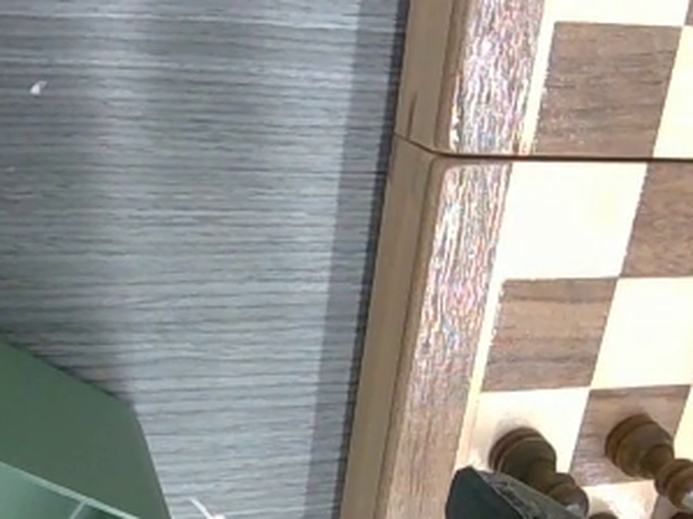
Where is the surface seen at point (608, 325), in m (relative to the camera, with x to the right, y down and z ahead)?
(0.063, 0.017, 0.231)

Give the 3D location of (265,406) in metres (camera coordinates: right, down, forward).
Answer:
(-0.021, 0.039, 0.237)

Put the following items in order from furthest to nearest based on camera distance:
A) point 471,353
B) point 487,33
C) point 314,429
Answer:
point 314,429 > point 471,353 > point 487,33

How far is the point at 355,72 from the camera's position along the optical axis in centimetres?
21.6

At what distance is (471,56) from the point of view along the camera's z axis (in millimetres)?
196

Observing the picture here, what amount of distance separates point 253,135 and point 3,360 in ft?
0.251

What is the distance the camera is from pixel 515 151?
0.207 m

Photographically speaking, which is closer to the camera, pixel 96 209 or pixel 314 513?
pixel 96 209

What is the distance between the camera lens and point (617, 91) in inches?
8.26

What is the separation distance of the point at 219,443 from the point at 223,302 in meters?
0.040

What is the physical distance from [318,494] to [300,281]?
65mm

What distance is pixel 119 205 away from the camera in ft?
0.679

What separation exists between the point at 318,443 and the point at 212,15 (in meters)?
0.114

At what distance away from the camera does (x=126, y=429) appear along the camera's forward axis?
0.203 m

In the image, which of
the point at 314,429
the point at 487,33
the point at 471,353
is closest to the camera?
the point at 487,33

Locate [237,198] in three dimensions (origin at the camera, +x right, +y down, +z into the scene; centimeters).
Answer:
(-2.6, -1.4, 21.6)

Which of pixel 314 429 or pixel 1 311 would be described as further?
pixel 314 429

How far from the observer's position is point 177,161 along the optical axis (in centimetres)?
20.8

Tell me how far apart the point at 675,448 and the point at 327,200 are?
0.117 meters

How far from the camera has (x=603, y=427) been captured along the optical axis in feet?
0.795

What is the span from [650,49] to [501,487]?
119 mm

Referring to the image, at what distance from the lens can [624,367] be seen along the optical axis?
0.778 ft
